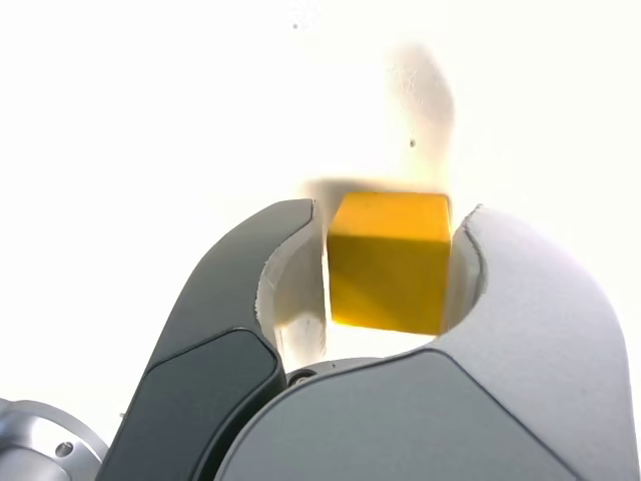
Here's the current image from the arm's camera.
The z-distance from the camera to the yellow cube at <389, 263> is 123 millimetres.
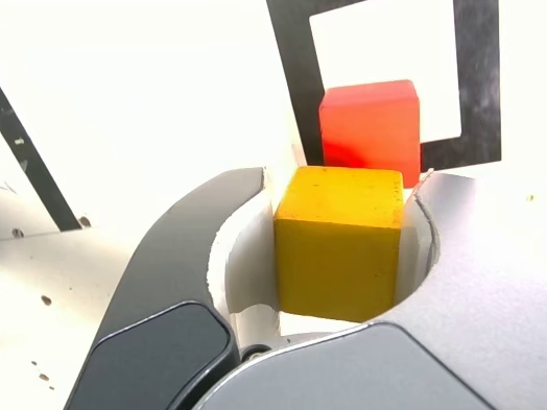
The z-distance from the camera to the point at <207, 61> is 210 millimetres.
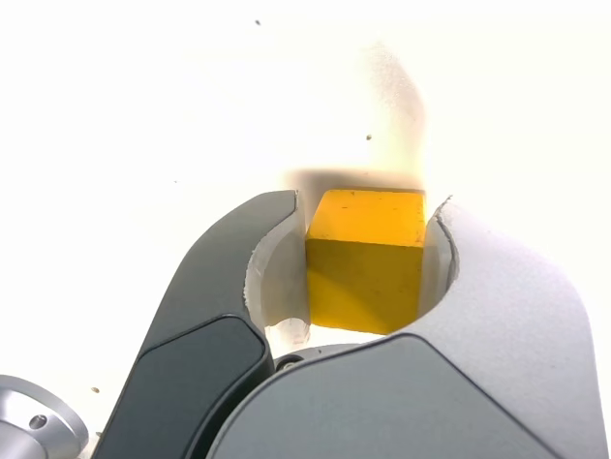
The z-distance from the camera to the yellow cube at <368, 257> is 119 millimetres.
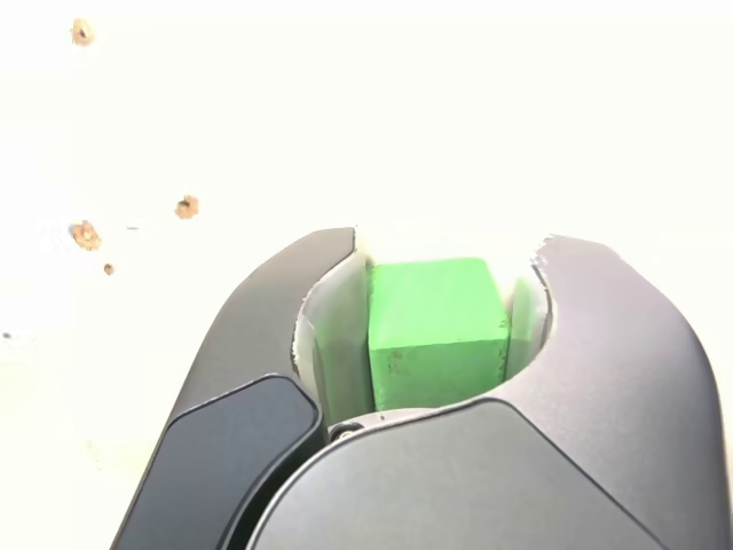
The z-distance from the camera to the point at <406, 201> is 145 millimetres.
